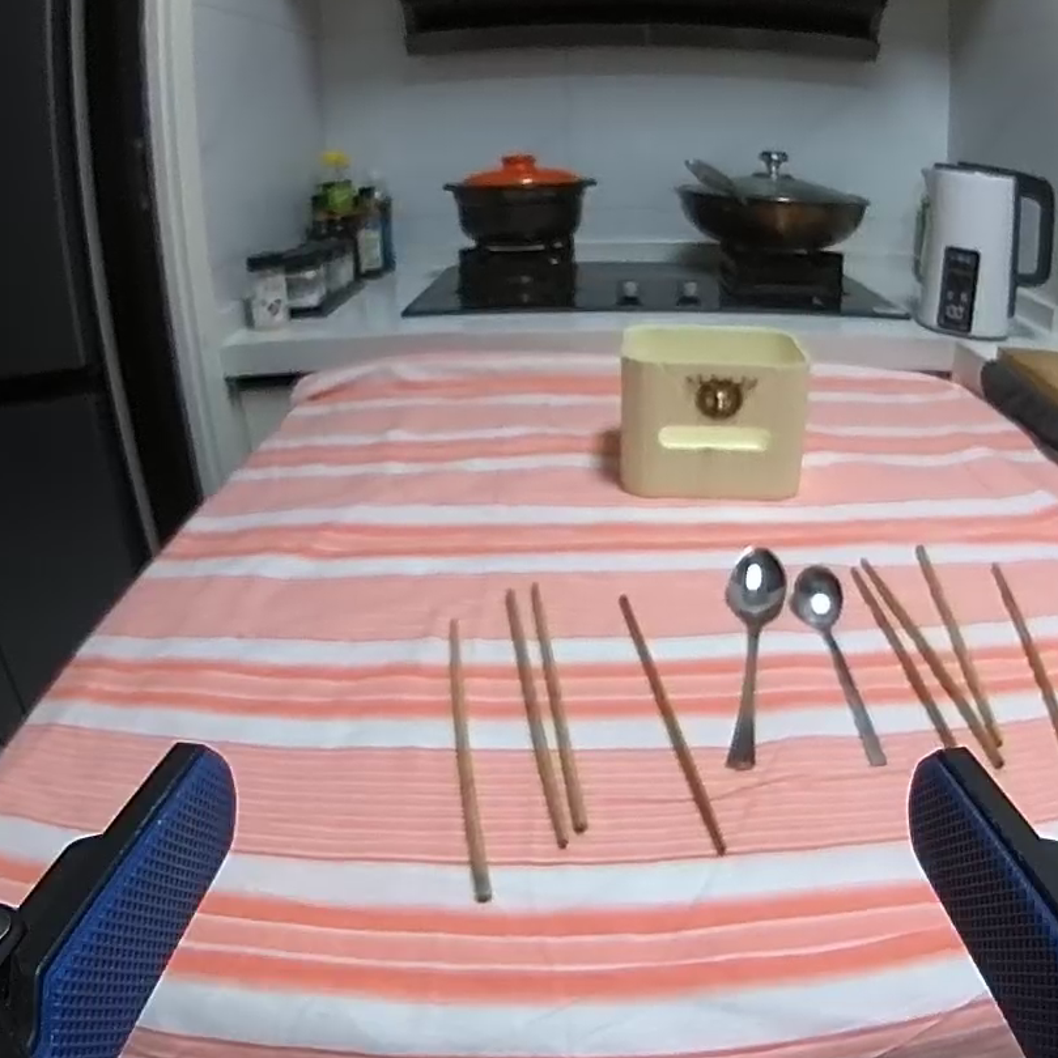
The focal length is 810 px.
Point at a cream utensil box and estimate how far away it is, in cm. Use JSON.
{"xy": [708, 398], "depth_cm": 65.9}
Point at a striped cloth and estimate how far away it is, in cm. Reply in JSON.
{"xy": [642, 982], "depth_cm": 28.9}
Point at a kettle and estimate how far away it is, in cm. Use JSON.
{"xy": [969, 280], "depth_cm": 96.8}
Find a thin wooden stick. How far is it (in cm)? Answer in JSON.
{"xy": [665, 705], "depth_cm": 45.4}
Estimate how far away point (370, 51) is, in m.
1.36
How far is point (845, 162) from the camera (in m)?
1.43
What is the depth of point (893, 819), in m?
0.36
